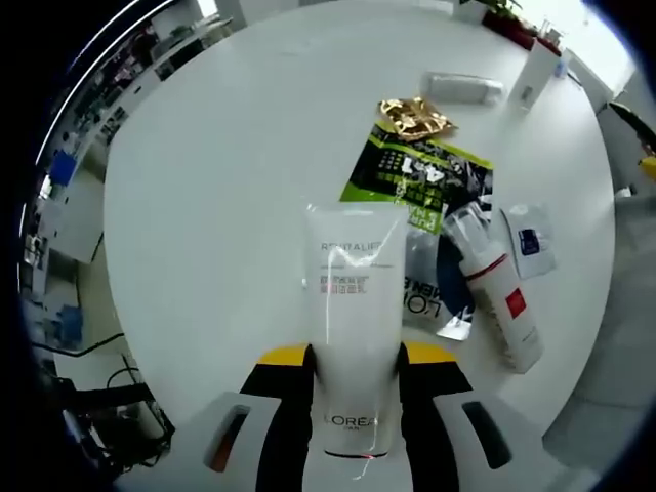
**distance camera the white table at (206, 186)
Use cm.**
It's about 17.3 centimetres away.

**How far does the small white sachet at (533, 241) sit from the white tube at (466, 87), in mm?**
roughly 182 millimetres

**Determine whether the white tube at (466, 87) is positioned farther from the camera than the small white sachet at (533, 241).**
yep

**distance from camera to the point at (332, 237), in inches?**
Around 3.4 inches.

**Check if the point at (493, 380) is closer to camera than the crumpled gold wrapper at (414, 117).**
yep

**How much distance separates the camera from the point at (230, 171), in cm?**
Its depth is about 17.4 centimetres.

